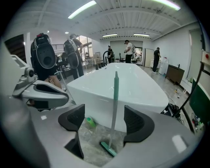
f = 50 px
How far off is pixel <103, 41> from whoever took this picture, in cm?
approx. 448.1 centimeters
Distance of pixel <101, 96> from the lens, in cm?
approx. 22.6 centimeters
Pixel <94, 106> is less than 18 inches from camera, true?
yes
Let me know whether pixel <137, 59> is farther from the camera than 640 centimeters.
no
